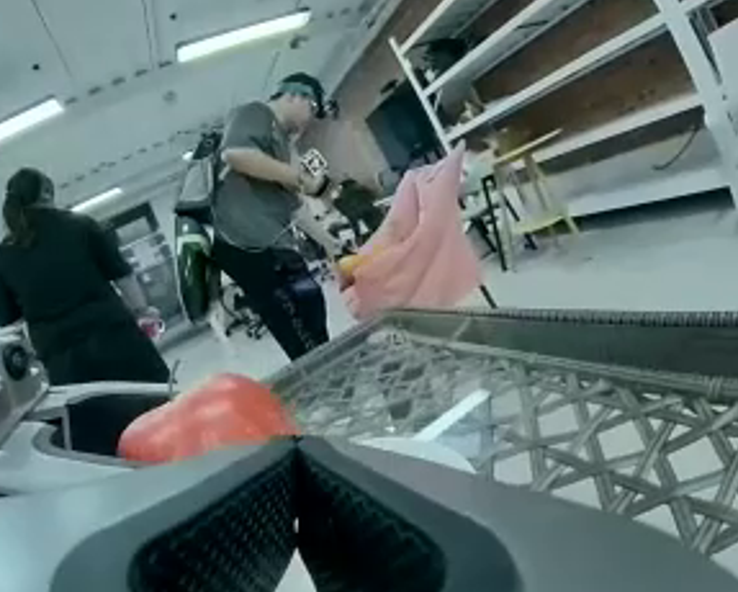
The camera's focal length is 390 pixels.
### how far away is the surface at 541,284 from the surface at 456,171
No need to be exact.
About 3 feet

### Straight-line distance, the apple at pixel 204,420 to the surface at 29,122? No need to be exact.
About 11 feet

### Could you estimate how far the surface at 541,284 is from the camera? No need to be exact.
About 7 feet

### Could you tell me how far apart the surface at 145,191 and the surface at 639,253 really are? No need to be exact.
About 17 feet

### Does the surface at 194,86 appear closer to the camera than the apple at pixel 204,420 in this picture? Write 1 for yes and 0 for no.
0

### Estimate the camera's range to the surface at 456,171. No need to be exact.
About 5 feet

### I'm wondering how far the surface at 394,189 is from the surface at 194,86. No need to be exact.
About 9 feet

